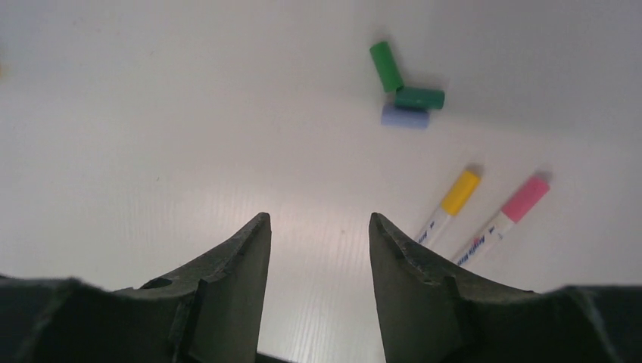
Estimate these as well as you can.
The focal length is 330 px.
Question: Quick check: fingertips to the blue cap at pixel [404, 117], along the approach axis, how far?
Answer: Roughly 8.1 centimeters

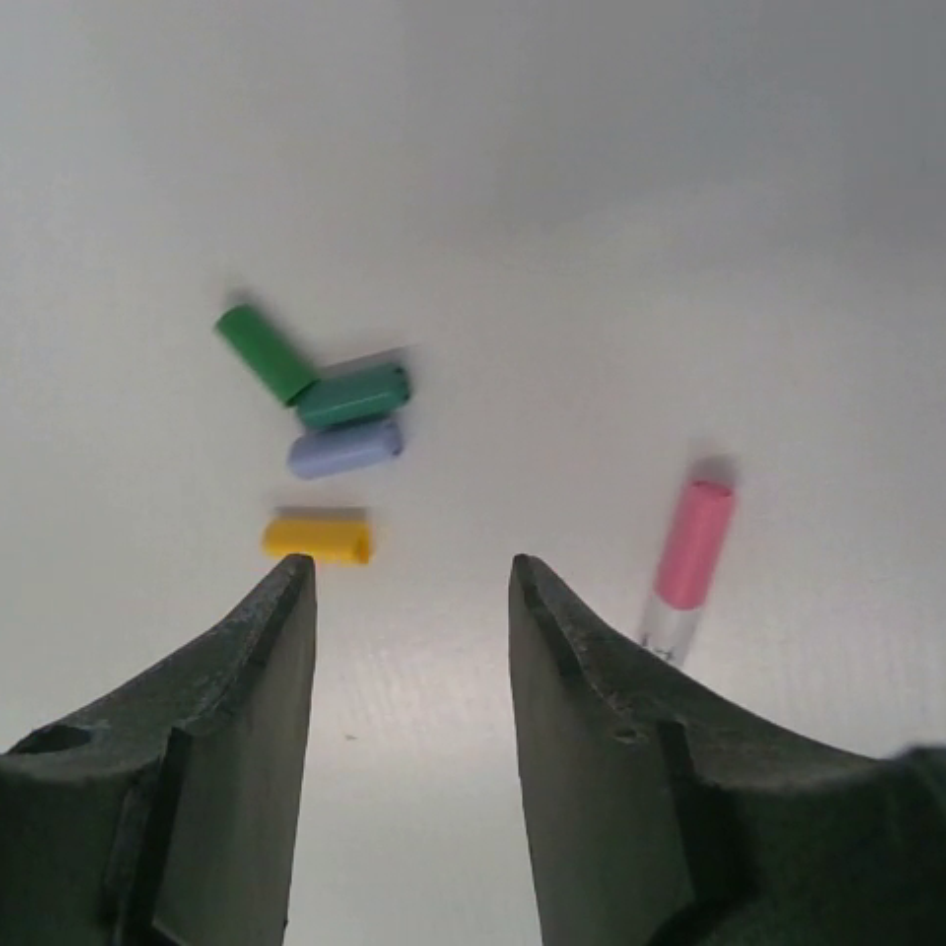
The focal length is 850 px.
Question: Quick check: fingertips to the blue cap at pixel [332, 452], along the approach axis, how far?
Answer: Roughly 6.9 centimeters

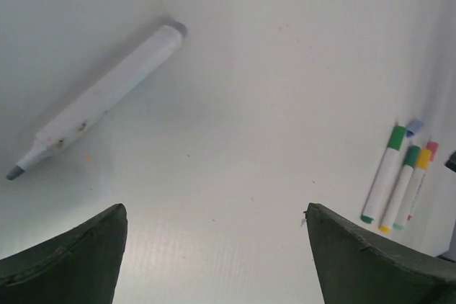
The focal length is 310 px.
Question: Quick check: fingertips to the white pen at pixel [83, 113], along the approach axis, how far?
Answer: Roughly 3.3 centimeters

